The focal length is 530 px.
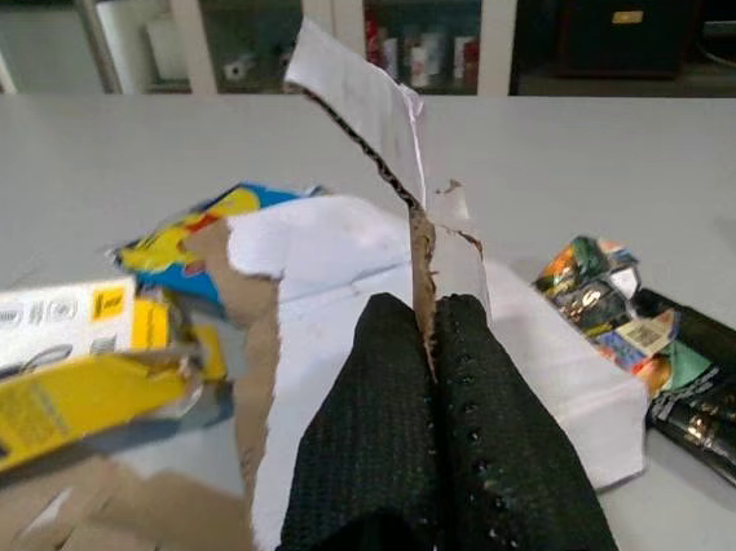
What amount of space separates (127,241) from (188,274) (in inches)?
4.41

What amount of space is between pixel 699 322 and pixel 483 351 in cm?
18.8

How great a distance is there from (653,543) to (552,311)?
3.59 inches

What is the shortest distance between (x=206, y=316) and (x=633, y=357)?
0.202m

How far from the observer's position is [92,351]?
225mm

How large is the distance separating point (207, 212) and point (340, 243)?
0.099m

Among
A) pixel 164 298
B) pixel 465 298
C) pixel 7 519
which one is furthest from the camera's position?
pixel 164 298

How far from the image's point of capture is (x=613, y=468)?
0.181 metres

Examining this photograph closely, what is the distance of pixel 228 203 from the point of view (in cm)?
31.8

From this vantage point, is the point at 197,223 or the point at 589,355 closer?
the point at 589,355

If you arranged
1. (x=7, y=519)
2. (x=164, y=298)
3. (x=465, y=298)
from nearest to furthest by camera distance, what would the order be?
(x=465, y=298), (x=7, y=519), (x=164, y=298)

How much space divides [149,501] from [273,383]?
0.194ft

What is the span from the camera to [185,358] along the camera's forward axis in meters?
0.219

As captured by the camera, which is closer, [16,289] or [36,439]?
[36,439]

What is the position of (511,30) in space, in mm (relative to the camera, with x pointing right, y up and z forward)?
(277, 474, 997)

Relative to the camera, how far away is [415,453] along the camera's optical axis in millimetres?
61

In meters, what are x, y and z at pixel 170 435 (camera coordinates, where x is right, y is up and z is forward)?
(-0.081, -0.066, 0.217)

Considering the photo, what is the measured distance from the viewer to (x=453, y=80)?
1.152 meters

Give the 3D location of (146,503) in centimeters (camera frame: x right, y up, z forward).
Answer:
(-7.9, -8.2, 18.8)

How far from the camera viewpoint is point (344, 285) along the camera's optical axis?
0.245m

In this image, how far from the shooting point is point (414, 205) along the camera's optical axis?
102mm

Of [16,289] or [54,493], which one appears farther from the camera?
[16,289]

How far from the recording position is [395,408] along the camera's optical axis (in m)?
0.065
